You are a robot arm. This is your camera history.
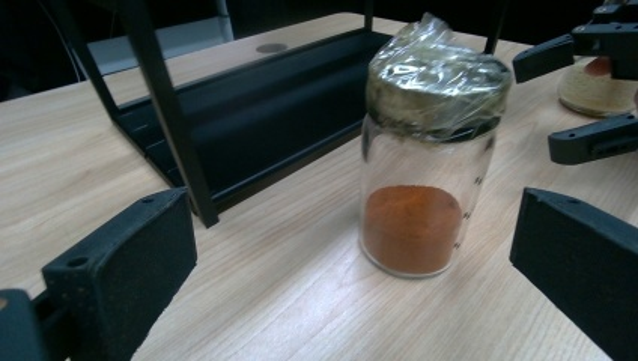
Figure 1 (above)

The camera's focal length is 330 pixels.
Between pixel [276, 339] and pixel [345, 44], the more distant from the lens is pixel [345, 44].
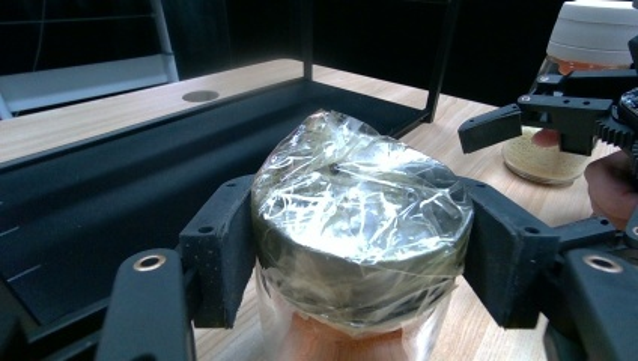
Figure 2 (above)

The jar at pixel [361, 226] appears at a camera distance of 6.7cm.
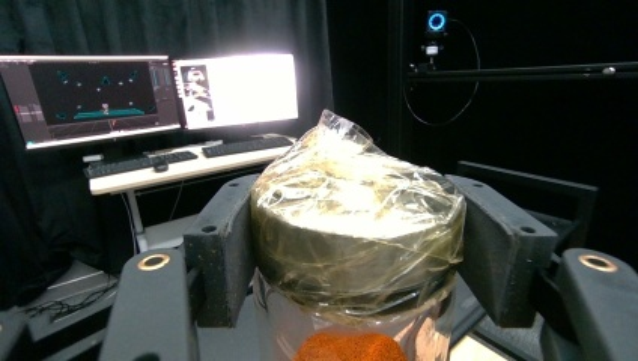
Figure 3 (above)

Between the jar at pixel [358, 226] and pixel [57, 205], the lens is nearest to the jar at pixel [358, 226].
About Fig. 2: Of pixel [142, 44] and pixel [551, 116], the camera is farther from pixel [142, 44].
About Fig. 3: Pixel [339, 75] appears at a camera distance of 148.0cm.
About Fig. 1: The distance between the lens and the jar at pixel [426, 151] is 16.5cm.
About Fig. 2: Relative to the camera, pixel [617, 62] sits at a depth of 18.5cm.
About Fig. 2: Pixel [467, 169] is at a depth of 25.6cm.
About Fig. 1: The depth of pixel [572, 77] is 38.4cm.
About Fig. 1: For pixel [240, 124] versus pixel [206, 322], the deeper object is pixel [240, 124].
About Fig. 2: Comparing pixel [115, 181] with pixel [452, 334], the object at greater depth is pixel [115, 181].
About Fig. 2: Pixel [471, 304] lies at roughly 15.0cm from the camera.
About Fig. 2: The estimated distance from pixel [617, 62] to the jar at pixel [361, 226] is 21.4cm.
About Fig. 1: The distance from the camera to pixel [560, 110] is 38.9cm.
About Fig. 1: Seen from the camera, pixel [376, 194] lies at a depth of 19.6cm.
